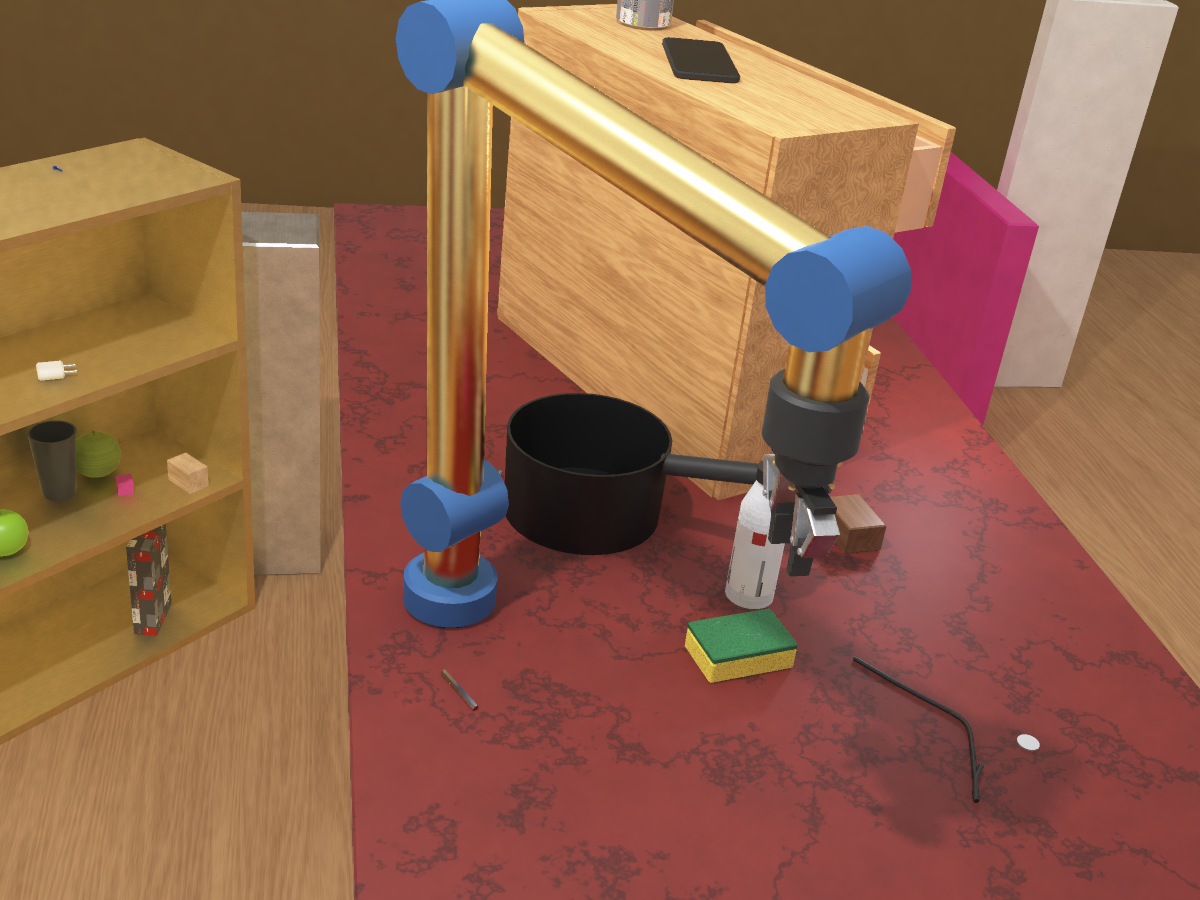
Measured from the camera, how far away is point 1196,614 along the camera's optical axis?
103.88 inches

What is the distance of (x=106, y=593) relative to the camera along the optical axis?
91.73 inches

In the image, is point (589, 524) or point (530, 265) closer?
point (589, 524)

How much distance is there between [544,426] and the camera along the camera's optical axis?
4.790ft

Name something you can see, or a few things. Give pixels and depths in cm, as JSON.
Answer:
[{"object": "block", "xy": [857, 525], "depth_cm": 140.4}, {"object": "pot", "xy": [595, 449], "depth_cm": 148.9}]

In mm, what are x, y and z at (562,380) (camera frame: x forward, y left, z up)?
(1685, 47, 86)

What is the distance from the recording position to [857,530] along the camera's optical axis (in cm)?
140.1

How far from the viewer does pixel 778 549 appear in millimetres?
1286

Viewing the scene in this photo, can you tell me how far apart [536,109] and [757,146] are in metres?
0.393

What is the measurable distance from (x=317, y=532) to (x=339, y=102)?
1847mm

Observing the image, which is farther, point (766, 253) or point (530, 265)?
point (530, 265)

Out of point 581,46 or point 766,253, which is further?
point 581,46

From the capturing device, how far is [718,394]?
4.706 ft

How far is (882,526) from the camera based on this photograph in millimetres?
1410

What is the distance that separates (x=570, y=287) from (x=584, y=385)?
0.396 feet

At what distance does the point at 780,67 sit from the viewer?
1507mm

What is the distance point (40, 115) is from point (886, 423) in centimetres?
297.9

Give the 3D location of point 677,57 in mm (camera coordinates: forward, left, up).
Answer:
(1466, -84, 425)
